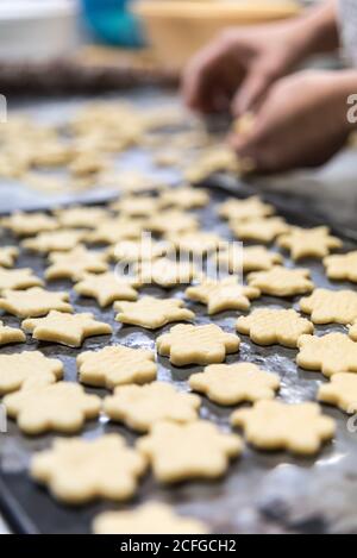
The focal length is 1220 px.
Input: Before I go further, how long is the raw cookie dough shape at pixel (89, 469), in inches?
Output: About 1.9 inches, I think.
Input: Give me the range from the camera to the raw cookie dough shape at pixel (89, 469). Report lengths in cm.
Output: Its depth is about 50.6 centimetres.
